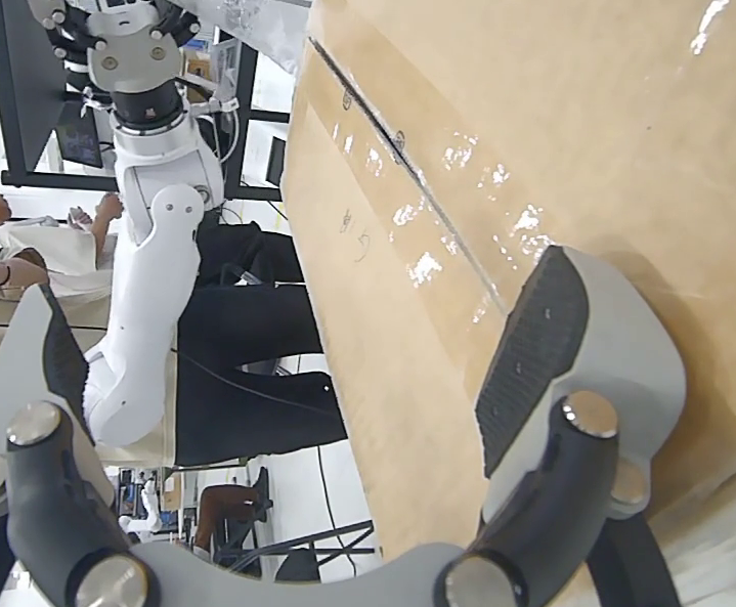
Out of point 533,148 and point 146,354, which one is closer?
point 533,148

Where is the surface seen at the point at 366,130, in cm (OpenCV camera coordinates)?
(-0.1, -6.9, 20.2)

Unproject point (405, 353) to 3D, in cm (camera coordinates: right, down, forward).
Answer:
(1.3, 2.0, 18.5)

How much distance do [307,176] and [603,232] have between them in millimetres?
205

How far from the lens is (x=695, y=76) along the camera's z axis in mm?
81

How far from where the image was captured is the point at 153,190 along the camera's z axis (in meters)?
0.460

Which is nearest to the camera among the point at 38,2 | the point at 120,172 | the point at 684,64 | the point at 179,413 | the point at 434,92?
the point at 684,64

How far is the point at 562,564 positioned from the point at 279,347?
0.917 m

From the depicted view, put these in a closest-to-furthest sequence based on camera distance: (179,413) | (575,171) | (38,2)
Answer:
(575,171)
(38,2)
(179,413)

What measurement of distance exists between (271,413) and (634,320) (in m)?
0.860

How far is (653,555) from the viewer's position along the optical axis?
3.18 inches

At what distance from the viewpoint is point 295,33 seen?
0.274 m

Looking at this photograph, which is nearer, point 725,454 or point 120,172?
point 725,454

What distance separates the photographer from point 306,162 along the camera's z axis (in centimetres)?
28.1

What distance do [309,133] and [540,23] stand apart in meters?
0.183

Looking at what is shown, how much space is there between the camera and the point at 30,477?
0.222 ft

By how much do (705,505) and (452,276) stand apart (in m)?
0.082

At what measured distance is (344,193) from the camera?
229 mm

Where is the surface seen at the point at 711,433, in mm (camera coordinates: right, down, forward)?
(55, 21, 86)

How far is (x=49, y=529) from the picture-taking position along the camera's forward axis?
63 millimetres

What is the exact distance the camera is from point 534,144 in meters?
0.119

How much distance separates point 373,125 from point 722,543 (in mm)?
162

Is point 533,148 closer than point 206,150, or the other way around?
point 533,148
